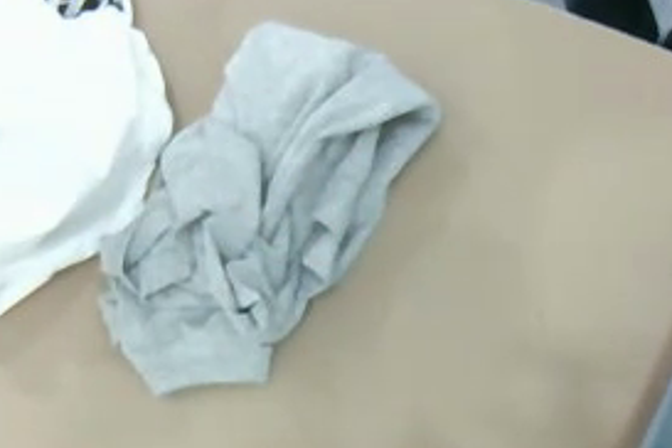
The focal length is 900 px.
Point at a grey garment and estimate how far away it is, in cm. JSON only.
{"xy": [269, 195], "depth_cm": 55.7}
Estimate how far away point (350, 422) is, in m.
0.582
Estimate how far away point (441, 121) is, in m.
0.598
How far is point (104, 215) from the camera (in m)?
0.593
